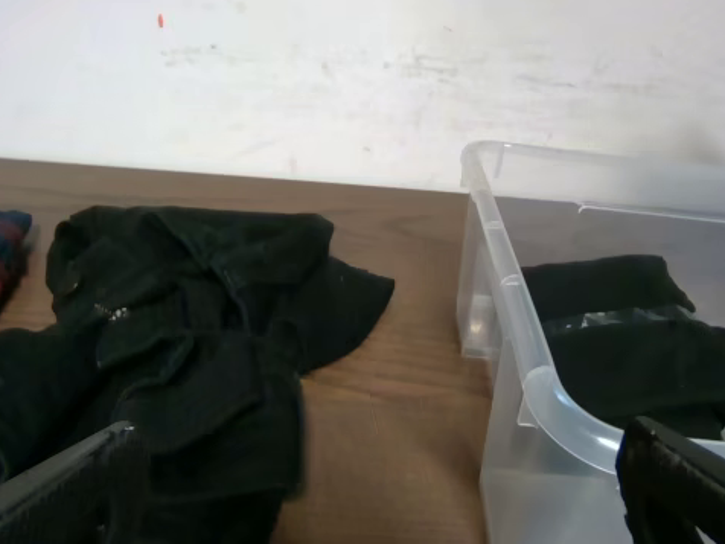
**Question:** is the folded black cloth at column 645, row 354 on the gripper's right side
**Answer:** yes

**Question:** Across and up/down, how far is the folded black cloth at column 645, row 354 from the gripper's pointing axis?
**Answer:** 16.1 cm to the right; 10.0 cm down

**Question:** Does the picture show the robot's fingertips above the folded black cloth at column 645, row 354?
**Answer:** no

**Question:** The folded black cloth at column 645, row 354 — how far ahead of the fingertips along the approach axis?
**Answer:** about 16.9 cm

